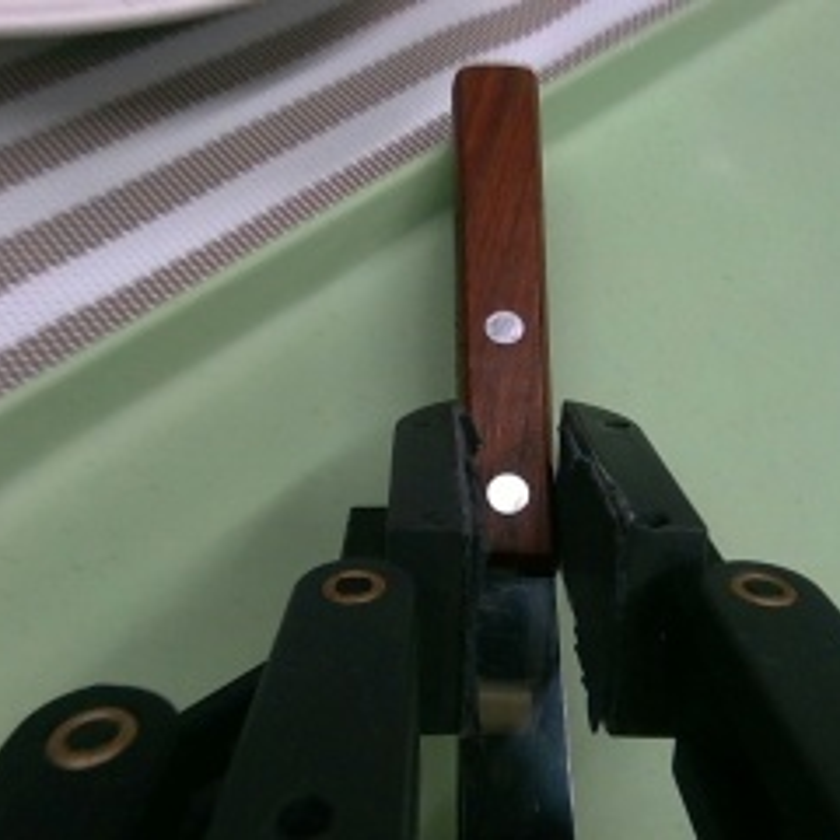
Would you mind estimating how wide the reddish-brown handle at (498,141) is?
The reddish-brown handle at (498,141): about 0.5 inches.
